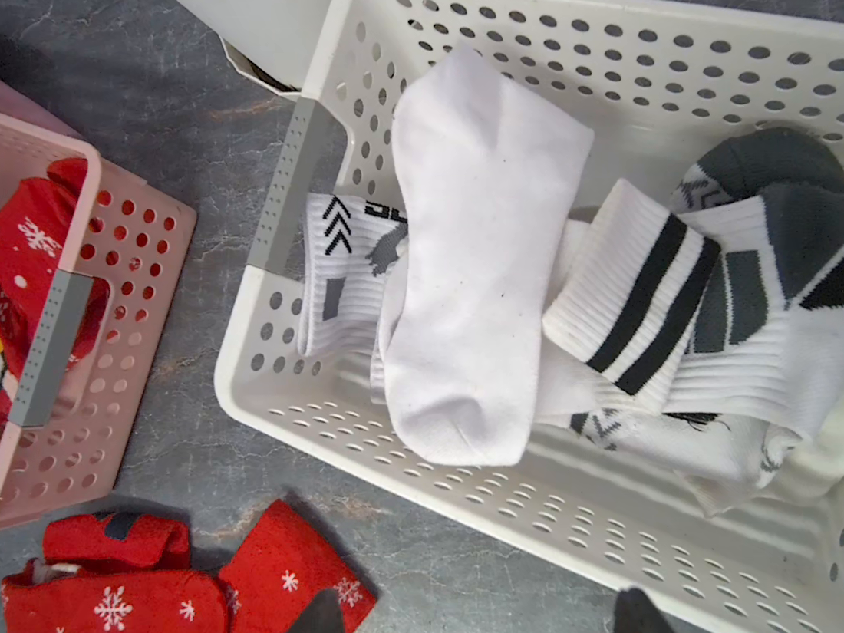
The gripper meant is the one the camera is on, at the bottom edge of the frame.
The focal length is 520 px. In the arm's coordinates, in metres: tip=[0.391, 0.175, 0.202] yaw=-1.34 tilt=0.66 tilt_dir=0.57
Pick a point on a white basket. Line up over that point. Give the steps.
White basket: pixel (841, 586)
Going straight down, the gripper lands at: (559, 498)
Offset right in the picture: about 0.113 m
Offset up in the picture: about -0.029 m
Picture right, in the arm's axes = (cos(yaw), sin(yaw)) = (cos(-1.34), sin(-1.34)) = (0.229, -0.973)
Picture up, in the arm's axes = (-sin(yaw), cos(yaw)) = (0.973, 0.229)
Move = offset right * picture right + offset up * picture up = 0.113 * (0.229, -0.973) + (-0.029) * (0.973, 0.229) = (-0.002, -0.117) m
Goal = tip + move = (0.391, 0.175) + (-0.002, -0.117) = (0.389, 0.058) m
Distance to move = sqrt((-0.002)^2 + (-0.117)^2) = 0.117 m
Lined up before moving (within 0.02 m)? 0.117 >= 0.02, so no
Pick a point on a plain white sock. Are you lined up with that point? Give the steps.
Plain white sock: pixel (488, 148)
Going straight down, the gripper lands at: (559, 498)
Offset right in the picture: about -0.024 m
Offset up in the picture: about 0.145 m
Picture right, in the arm's axes = (cos(yaw), sin(yaw)) = (cos(-1.34), sin(-1.34)) = (0.229, -0.973)
Picture up, in the arm's axes = (-sin(yaw), cos(yaw)) = (0.973, 0.229)
Move = offset right * picture right + offset up * picture up = -0.024 * (0.229, -0.973) + 0.145 * (0.973, 0.229) = (0.136, 0.057) m
Goal = tip + move = (0.391, 0.175) + (0.136, 0.057) = (0.527, 0.232) m
Distance to move = sqrt(0.136^2 + 0.057^2) = 0.147 m
Lined up (within 0.02 m)? 0.147 >= 0.02, so no
